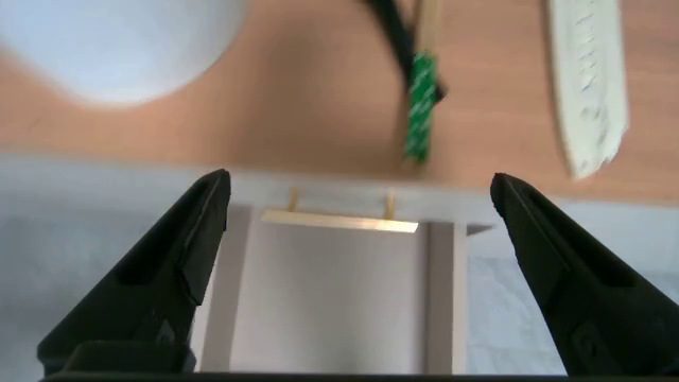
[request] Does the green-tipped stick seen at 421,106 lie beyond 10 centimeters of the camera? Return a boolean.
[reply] True
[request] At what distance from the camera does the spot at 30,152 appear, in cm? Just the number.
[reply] 22.8
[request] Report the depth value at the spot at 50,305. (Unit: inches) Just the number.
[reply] 36.5
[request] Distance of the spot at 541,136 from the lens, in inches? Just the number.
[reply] 9.4
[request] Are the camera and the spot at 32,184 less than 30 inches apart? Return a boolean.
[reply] True
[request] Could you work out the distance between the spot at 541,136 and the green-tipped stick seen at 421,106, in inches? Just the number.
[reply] 3.4
